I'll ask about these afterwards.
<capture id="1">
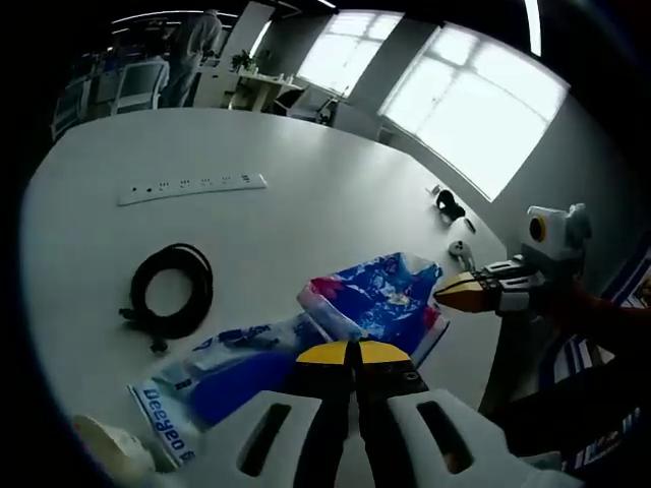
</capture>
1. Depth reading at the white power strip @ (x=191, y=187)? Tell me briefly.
Approximately 11.4 in.
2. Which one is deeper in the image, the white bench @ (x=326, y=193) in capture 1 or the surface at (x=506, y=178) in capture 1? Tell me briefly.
The surface at (x=506, y=178) in capture 1, I'd say.
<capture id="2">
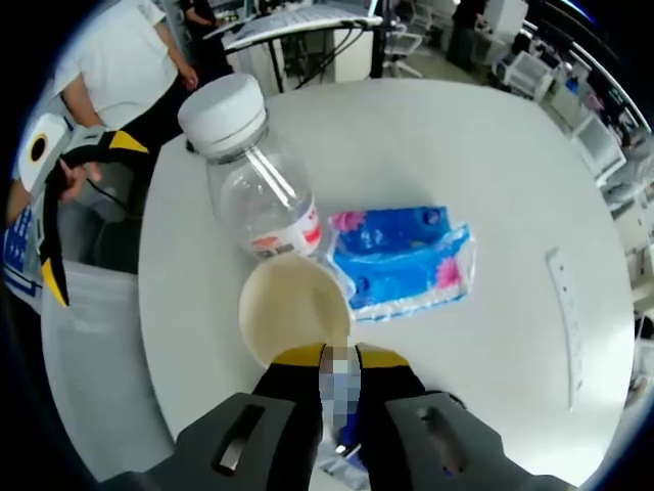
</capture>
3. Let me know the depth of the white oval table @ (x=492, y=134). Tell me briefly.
It's 11.4 in away.
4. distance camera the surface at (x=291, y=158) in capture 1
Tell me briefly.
Around 21.0 in.
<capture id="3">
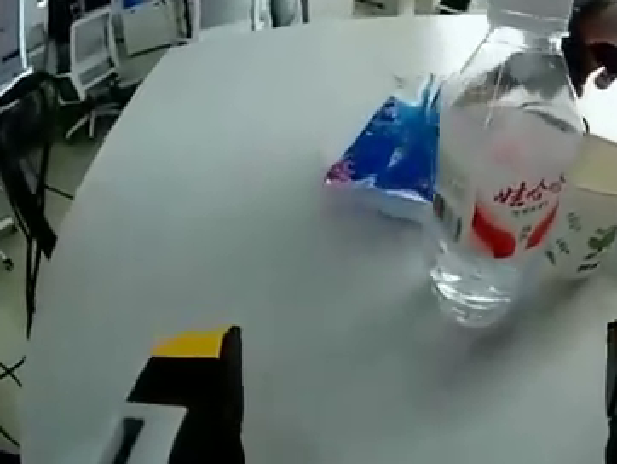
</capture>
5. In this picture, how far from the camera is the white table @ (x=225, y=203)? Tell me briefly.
I'd say 11.9 in.
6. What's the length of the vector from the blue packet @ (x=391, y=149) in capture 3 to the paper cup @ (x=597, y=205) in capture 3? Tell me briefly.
My estimate is 6.6 in.
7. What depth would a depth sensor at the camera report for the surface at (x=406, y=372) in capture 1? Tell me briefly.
3.0 in.
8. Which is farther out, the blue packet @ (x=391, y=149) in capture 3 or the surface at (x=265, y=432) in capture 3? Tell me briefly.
The blue packet @ (x=391, y=149) in capture 3 is the more distant one.
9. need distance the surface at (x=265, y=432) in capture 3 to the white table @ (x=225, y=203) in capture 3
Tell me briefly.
Somewhere around 7.5 in.
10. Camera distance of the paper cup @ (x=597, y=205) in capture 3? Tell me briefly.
Somewhere near 5.5 in.
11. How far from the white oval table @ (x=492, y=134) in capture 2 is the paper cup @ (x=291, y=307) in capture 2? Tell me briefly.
17.3 in
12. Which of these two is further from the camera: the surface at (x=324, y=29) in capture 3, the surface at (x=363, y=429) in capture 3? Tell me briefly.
That would be the surface at (x=324, y=29) in capture 3.
